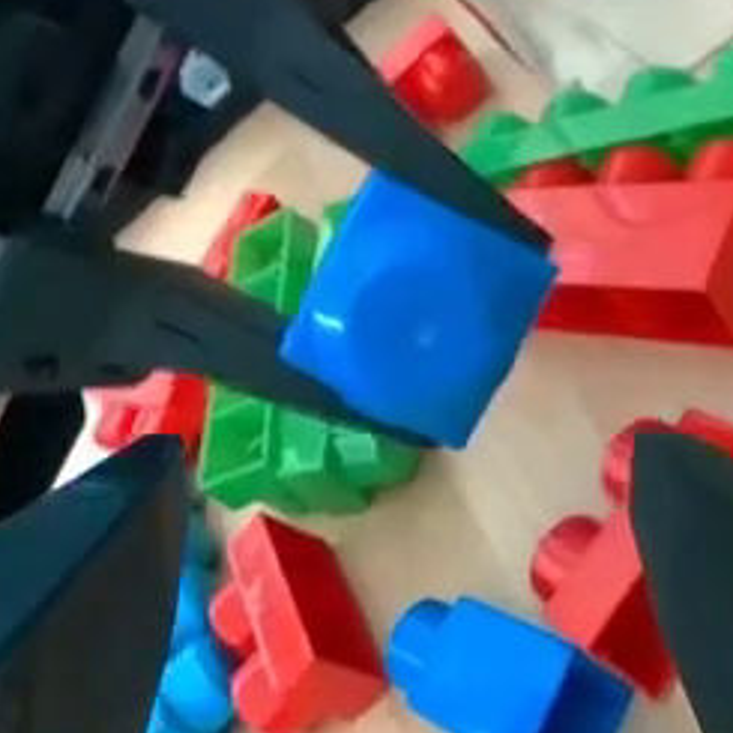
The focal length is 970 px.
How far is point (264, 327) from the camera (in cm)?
16.5
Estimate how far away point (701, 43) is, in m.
0.359
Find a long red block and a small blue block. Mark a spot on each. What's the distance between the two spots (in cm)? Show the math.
Long red block: at (285, 614), depth ≈ 29.2 cm
Small blue block: at (426, 291), depth ≈ 12.6 cm
Offset across the image ≈ 9.7 cm
Depth offset = 29.2 − 12.6 = 16.6 cm
Straight-line distance = √(offset across the image² + depth offset²) = √(9.7² + 16.6²) = 19.2 cm
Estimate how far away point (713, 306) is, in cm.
26.1
